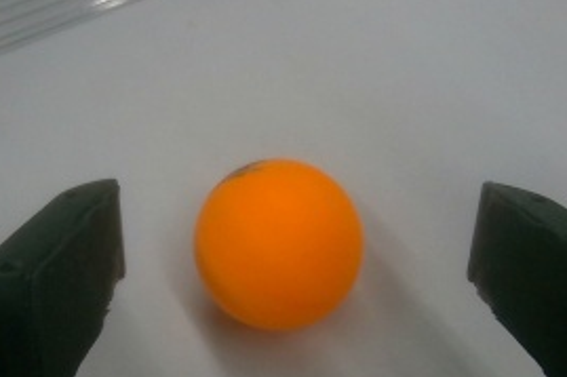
The width of the orange ball at pixel <279, 243> is 3.9 cm.
The camera is separated from the orange ball at pixel <279, 243> by 9.8 cm.
